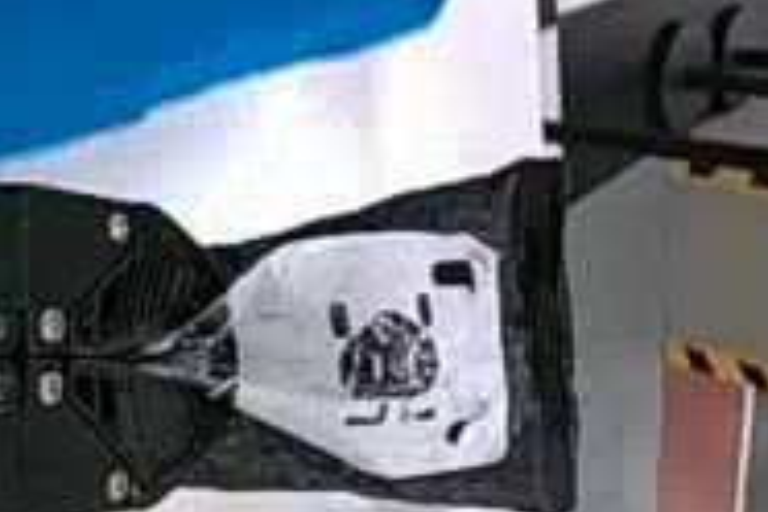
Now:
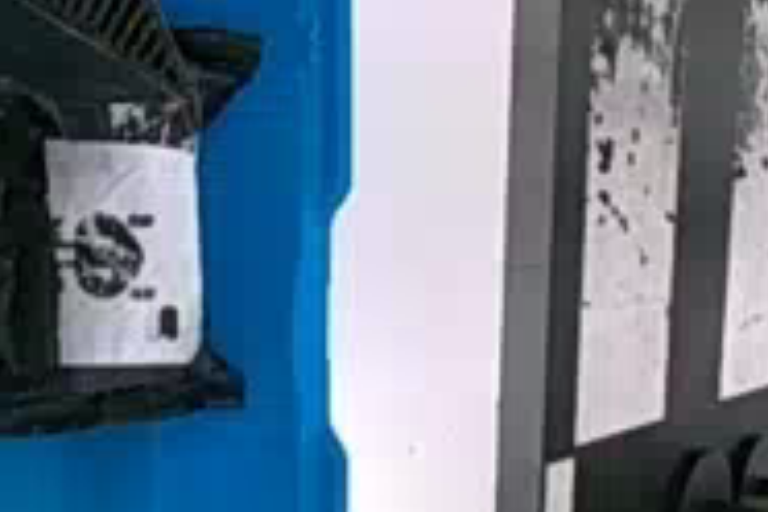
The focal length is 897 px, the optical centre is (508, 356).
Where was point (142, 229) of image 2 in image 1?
out of view
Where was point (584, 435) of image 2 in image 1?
[565, 2]
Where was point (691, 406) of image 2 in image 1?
out of view
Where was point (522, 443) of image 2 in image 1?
hidden
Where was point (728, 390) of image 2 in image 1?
out of view
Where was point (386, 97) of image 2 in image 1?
out of view
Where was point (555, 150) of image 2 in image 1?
out of view
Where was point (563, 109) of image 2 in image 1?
out of view
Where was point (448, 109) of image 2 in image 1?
out of view
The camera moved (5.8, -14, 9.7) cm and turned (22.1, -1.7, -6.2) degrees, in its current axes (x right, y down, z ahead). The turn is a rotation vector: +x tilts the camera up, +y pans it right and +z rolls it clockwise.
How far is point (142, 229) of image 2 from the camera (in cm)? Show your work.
Match in image 1: out of view, so can't triangulate
Depth by eye ≈ 26.1 cm
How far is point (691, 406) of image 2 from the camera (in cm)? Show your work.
Match in image 1: out of view, so can't triangulate
Depth by eye ≈ 239.4 cm
